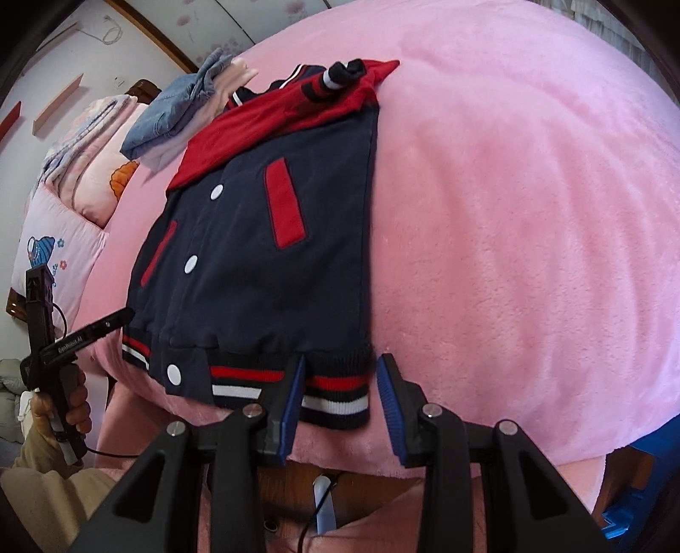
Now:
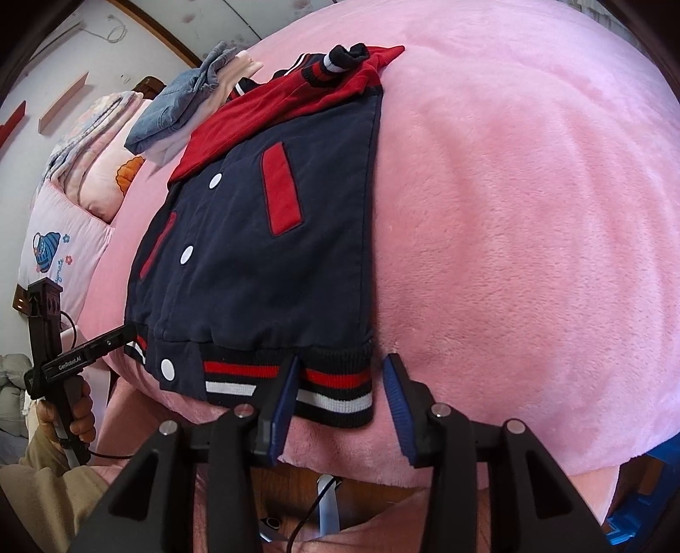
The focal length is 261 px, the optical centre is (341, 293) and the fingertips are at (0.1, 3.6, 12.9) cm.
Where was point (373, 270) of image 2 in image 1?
[369, 279]
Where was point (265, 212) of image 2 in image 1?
[270, 225]
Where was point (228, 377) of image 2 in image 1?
[233, 380]
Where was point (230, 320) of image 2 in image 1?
[235, 326]
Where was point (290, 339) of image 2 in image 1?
[292, 344]
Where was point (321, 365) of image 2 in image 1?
[323, 368]
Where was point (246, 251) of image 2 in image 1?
[252, 263]
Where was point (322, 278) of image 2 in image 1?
[324, 288]
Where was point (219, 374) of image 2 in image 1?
[224, 378]
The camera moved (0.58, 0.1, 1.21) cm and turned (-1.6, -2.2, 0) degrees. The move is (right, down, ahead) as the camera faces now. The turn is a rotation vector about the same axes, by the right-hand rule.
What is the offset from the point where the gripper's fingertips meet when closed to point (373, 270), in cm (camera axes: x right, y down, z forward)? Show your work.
Same point in image 1: (369, 279)
Lens distortion: small
Corrected for the turn = (369, 279) rotated by (1.6, 2.2, 0) degrees = (379, 272)
Shift in x = 379 - 373 = 6 px, too small to triangulate
Depth ≈ 11.4 cm
Right of the camera = (x - centre x) × depth / focal length = (373 - 341) × 11.4 / 261 = 1.4 cm
Down from the camera = (y - centre y) × depth / focal length = (270 - 293) × 11.4 / 261 = -1.0 cm
Offset = (right, down, depth) - fingertips = (1.4, -1.0, 11.4) - (0.1, 3.6, 12.9) = (1.3, -4.6, -1.5) cm
Between the fingers? no
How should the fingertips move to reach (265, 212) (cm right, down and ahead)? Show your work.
Same point in image 1: (270, 225)
Lens distortion: small
Corrected for the turn = (270, 225) rotated by (1.6, 2.2, 0) degrees = (280, 218)
Shift in x = 280 - 265 = 15 px
Pixels from centre = 280 - 341 = -61 px
Depth = (focal length × move right - pixels from centre × move ahead) / shift = (261 × 0.58 - (-61) × 1.21) / 15 = (151.38 - (-73.81)) / 15 = 225.19 / 15 = 15.0 cm
Right of the camera ≈ -4.7 cm
Down from the camera ≈ -5.0 cm
Offset = (right, down, depth) - fingertips = (-4.7, -5.0, 15.0) - (0.1, 3.6, 12.9) = (-4.8, -8.6, 2.1) cm
Between the fingers? no
